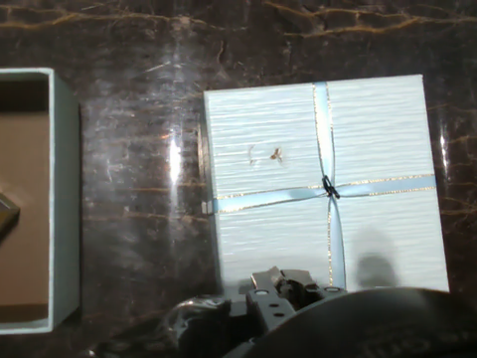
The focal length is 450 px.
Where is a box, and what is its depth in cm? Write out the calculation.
Position in the image: (321, 205)
Opposite edges: (209, 198), (434, 182)
Size in the image = sqrt((434 - 209)^2 + (198 - 182)^2) = 226 px
Real size ≈ 15.2 cm
Distance from the camera = focal length * real size / size in the image = 450 * 15.2 / 226 = 30.3 cm
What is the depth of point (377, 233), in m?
0.300
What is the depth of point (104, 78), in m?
0.328
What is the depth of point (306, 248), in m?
0.296
